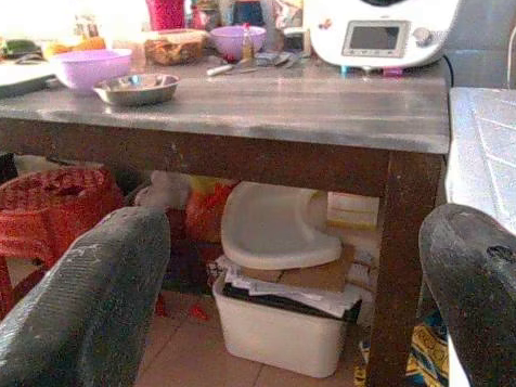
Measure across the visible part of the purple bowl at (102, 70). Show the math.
Real size: about 11.6 cm
Edge pixels: (56, 72), (129, 70)
Apparent size = sqrt((129 - 56)^2 + (72 - 70)^2) = 73 px
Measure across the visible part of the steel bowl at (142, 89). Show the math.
Real size: about 11.4 cm
Edge pixels: (98, 93), (176, 86)
Apparent size = sqrt((176 - 98)^2 + (93 - 86)^2) = 78 px
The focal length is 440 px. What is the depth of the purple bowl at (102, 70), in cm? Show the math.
Distance = focal length * real size / apparent size = 440 * 11.6 / 73 = 69.9 cm
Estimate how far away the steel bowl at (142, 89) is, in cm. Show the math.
Distance = focal length * real size / apparent size = 440 * 11.4 / 78 = 64.3 cm
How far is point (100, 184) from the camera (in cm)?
95.1
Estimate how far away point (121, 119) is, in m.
0.61
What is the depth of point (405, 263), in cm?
57.1
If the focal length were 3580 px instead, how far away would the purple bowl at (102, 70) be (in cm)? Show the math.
Distance = focal length * real size / apparent size = 3580 * 11.6 / 73 = 568.9 cm
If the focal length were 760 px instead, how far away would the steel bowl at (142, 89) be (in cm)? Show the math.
Distance = focal length * real size / apparent size = 760 * 11.4 / 78 = 111.1 cm
